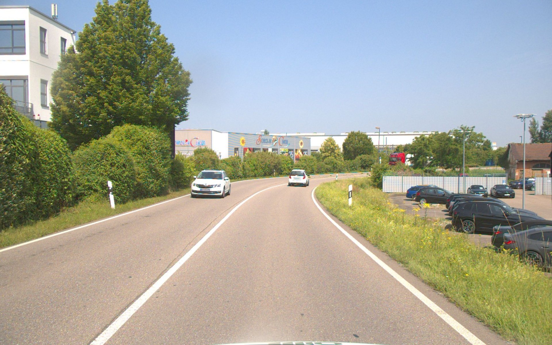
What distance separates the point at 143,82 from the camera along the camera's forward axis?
25759 mm

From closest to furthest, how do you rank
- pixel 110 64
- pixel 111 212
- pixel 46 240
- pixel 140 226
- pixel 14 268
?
pixel 14 268 < pixel 46 240 < pixel 140 226 < pixel 111 212 < pixel 110 64

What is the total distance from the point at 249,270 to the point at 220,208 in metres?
11.5

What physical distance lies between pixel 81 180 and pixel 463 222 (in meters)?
19.7

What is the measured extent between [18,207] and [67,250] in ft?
10.8

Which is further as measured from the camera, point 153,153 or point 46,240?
point 153,153

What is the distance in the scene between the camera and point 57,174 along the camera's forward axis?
546 inches

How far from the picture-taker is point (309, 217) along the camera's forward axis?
15.8 meters

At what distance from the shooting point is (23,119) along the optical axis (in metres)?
12.3

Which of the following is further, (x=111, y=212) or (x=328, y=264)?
(x=111, y=212)

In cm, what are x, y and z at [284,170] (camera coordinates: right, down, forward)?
(63, 8, 7248)

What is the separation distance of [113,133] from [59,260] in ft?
50.7

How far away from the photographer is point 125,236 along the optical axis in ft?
35.5

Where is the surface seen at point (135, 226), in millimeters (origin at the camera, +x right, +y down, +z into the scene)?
(-3899, 1468, 12495)

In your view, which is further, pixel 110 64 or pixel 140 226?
pixel 110 64

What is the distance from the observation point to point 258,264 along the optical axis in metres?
7.68

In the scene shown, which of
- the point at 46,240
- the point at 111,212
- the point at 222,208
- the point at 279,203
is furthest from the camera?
the point at 279,203

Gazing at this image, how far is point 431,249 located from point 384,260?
92 centimetres

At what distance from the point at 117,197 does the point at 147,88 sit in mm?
8355

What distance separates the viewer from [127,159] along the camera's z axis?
1937cm

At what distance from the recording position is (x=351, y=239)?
427 inches

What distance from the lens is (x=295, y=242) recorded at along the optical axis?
10170 mm

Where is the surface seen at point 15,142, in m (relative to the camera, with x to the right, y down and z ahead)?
(-6.35, -0.62, 11.11)
